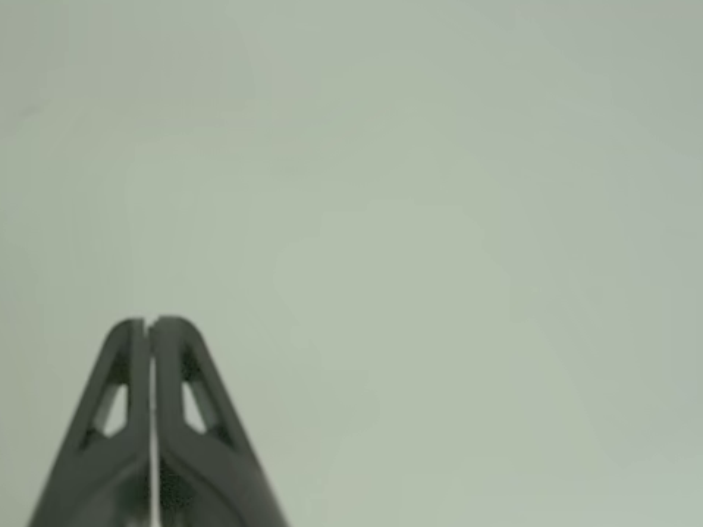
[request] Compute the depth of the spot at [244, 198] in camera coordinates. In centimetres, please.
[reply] ~66.5 centimetres
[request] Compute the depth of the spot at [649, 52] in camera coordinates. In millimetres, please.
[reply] ~678 millimetres
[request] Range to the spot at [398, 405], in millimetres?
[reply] ~811 millimetres
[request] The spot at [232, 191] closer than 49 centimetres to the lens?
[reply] no
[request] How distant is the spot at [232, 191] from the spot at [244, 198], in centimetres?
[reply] ~1.3 centimetres
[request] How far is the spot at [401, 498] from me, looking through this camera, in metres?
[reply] ~0.878 metres
